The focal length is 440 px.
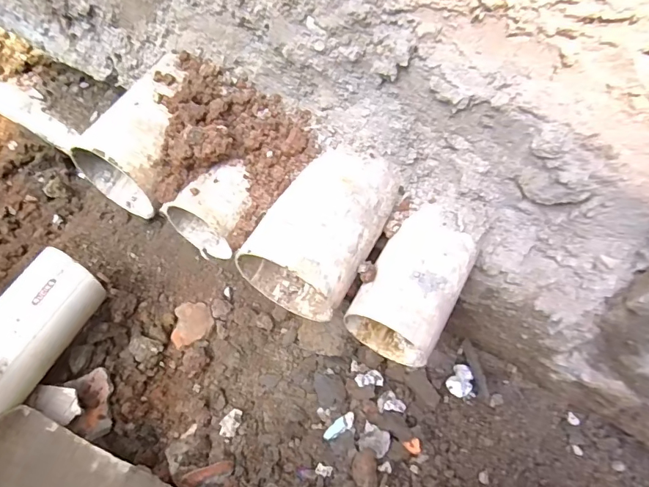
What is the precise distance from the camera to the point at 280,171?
0.469m

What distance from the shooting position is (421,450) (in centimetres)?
57.0

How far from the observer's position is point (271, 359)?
2.209 ft

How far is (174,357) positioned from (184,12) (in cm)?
51.8

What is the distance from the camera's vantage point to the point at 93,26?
576 mm

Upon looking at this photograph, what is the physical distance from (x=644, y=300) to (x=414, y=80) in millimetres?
289

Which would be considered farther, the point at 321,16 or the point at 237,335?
the point at 237,335

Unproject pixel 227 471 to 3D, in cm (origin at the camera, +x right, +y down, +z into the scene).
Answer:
(-12.5, 29.3, 56.1)

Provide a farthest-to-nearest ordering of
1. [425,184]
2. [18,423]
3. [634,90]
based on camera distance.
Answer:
[18,423]
[425,184]
[634,90]

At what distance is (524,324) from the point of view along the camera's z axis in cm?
54.3

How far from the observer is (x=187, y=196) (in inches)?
17.71

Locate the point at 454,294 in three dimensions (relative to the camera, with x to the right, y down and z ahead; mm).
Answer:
(126, 50, 447)

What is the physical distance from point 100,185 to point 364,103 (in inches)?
12.98

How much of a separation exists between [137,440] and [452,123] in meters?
0.624

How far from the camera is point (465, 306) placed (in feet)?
1.907

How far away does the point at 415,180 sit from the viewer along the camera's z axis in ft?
1.613

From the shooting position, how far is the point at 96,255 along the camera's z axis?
31.07 inches

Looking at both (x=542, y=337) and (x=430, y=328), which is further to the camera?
(x=542, y=337)

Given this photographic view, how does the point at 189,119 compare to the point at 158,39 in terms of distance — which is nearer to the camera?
the point at 189,119

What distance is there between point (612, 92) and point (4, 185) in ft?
3.408

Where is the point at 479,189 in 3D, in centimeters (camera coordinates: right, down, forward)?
(15.7, -5.5, 47.0)

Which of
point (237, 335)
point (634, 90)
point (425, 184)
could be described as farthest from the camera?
point (237, 335)

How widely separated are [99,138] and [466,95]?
364 millimetres
